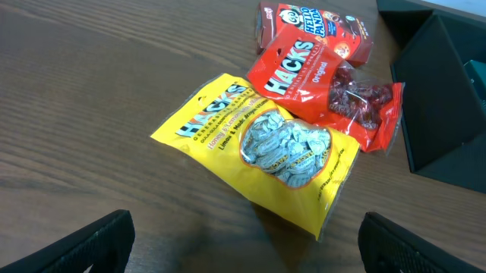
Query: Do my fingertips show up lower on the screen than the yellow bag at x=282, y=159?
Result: Yes.
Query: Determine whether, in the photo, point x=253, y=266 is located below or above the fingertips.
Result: Below.
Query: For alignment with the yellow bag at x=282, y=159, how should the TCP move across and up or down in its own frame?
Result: 0.030 m to the right; 0.026 m down.
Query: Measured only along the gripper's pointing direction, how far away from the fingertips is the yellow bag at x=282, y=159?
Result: Around 0.091 m.
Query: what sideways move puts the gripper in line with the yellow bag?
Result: 0.030 m to the right.
